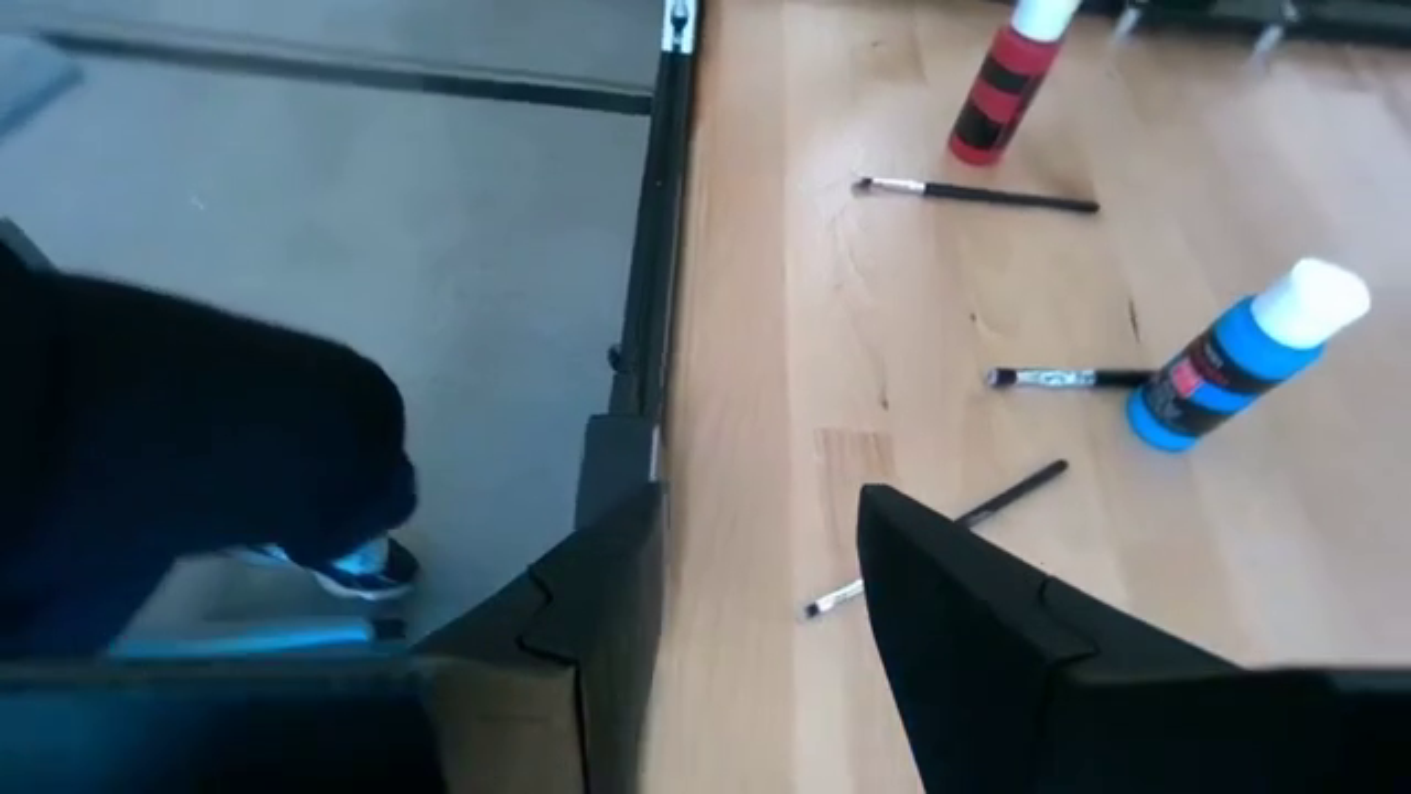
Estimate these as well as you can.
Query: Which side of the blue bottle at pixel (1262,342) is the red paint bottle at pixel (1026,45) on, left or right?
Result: left
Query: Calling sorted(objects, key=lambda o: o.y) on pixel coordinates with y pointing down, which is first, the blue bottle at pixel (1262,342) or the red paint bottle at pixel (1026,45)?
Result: the red paint bottle
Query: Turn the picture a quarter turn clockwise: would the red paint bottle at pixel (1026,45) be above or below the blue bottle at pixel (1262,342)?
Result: above
